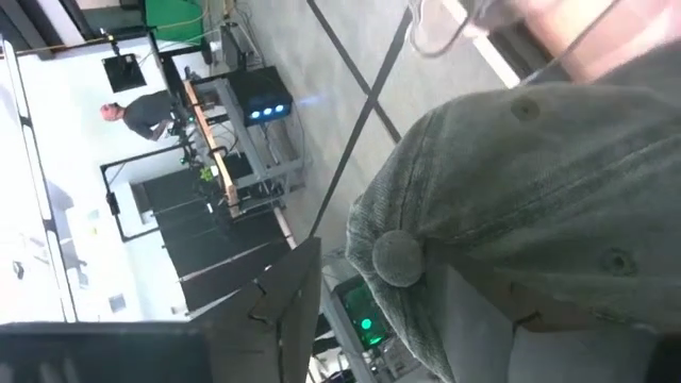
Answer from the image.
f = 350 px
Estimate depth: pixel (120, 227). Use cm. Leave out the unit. 372
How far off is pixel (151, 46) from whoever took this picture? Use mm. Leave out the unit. 3565
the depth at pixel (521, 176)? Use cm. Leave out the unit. 10
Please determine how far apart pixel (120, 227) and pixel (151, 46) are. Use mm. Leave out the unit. 1957
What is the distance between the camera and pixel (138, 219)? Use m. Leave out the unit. 3.83
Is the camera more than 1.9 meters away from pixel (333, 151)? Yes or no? yes
